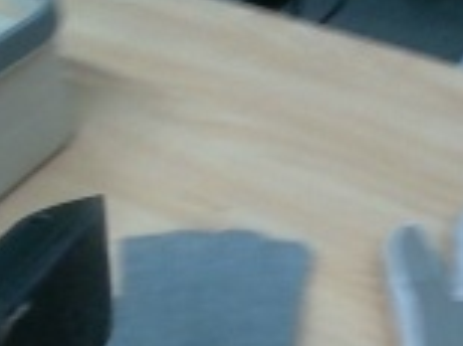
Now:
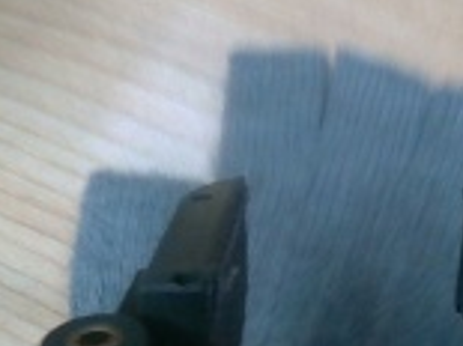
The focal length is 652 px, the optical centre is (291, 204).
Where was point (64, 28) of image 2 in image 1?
out of view
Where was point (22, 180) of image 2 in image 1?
out of view
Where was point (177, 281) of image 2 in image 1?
on the gripper
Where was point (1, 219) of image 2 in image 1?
out of view
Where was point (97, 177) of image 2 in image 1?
out of view
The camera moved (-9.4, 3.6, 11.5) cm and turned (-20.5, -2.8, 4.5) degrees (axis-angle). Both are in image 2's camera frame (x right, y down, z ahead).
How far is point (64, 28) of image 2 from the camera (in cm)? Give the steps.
In image 1: out of view, so can't triangulate
Depth by eye ~ 18.1 cm
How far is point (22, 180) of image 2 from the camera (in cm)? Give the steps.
In image 1: out of view, so can't triangulate
Depth by eye ~ 16.2 cm
